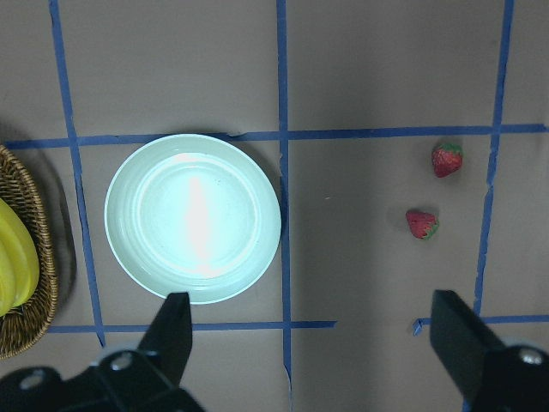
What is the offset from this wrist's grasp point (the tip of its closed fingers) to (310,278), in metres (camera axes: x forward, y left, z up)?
(0.331, -0.025, -0.051)

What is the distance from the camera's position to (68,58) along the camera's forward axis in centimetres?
43.0

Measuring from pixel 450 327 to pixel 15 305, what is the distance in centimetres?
49.0

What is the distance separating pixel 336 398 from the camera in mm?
531

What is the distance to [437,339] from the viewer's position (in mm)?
139

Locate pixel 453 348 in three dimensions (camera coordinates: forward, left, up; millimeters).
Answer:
(126, -54, -45)

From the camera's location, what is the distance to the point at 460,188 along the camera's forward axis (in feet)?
1.520

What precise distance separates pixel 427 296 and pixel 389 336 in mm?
71

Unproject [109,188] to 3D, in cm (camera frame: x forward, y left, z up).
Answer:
(43.4, 18.6, 1.8)

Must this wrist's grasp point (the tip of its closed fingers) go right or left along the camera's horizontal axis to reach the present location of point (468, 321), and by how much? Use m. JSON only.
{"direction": "right", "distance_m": 0.044}

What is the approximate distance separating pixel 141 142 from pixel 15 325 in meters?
0.277

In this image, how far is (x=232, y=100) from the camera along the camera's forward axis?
0.441 m

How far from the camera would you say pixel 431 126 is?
1.467ft

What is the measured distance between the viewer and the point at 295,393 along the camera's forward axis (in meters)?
0.529

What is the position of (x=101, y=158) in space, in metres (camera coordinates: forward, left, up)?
(0.455, 0.204, 0.053)

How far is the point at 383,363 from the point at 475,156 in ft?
0.924

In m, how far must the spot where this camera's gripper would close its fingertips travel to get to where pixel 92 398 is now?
0.087

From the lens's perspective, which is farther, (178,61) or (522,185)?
(522,185)

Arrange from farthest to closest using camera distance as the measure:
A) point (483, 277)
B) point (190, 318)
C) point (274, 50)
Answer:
1. point (483, 277)
2. point (274, 50)
3. point (190, 318)

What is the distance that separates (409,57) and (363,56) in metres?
0.050

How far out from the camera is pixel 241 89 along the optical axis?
0.438 m

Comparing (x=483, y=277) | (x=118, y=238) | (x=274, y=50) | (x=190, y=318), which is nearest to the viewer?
(x=190, y=318)

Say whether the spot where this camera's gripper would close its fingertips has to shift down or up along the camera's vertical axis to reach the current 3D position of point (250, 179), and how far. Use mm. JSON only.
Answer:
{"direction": "up", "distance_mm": 66}

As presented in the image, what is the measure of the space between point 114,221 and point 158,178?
0.070m

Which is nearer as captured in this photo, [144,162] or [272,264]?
[144,162]

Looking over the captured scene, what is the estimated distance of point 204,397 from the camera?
530 mm

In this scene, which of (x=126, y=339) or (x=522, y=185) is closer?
(x=522, y=185)
